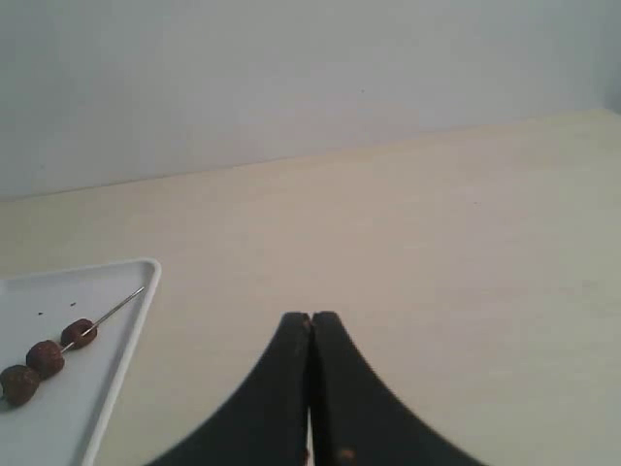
Does a 6.2 cm opening suffice to grasp the dates located at 46,358 across its width?
(A) No
(B) Yes
B

How far away does the dates located at 46,358 sit from the point where this was shot?
(A) 62.4 cm
(B) 38.1 cm
B

